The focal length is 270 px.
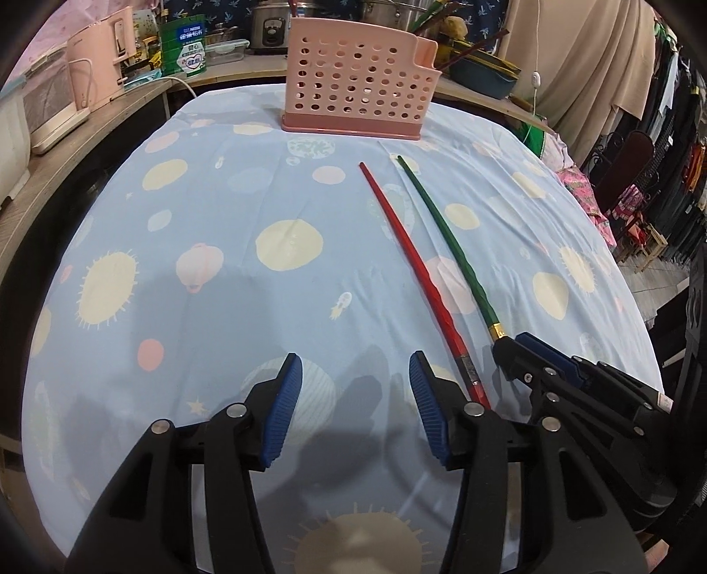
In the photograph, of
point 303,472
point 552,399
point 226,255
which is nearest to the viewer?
point 552,399

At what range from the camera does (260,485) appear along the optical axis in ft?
0.32

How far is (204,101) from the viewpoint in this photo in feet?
1.09

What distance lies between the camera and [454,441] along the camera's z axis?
0.07 metres

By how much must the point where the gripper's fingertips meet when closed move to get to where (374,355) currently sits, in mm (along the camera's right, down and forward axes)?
(11, 3, 14)

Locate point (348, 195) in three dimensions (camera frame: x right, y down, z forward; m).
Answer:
(-0.005, -0.075, 0.218)

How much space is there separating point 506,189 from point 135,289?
381 millimetres

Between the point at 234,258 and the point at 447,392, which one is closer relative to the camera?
the point at 447,392

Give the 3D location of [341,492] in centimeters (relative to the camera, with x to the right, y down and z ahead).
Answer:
(-0.6, 9.7, 10.2)

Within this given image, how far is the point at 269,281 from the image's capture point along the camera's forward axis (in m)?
0.16

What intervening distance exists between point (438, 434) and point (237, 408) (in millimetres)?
65

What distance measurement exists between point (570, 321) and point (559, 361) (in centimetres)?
9.0

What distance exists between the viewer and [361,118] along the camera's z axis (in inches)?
11.06

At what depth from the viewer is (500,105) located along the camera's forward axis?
1.844 feet

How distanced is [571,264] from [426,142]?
234 mm

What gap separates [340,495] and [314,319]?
0.10 m

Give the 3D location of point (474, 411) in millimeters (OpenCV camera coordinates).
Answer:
(38, 39, 74)

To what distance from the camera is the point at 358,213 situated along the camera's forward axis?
20.7cm

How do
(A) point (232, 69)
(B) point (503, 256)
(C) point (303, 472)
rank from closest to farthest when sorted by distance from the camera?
(C) point (303, 472), (B) point (503, 256), (A) point (232, 69)

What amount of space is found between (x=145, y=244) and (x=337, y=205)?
0.16 meters

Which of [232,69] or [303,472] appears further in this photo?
[232,69]

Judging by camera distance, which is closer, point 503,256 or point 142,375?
point 142,375

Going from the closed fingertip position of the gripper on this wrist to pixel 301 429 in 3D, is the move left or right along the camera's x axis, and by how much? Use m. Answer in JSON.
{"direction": "left", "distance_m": 0.026}

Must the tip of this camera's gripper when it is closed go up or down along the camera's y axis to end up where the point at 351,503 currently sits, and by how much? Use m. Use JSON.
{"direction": "down", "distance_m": 0.068}

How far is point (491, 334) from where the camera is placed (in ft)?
0.53

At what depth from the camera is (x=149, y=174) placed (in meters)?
0.20

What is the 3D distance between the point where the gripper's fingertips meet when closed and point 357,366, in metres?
0.01
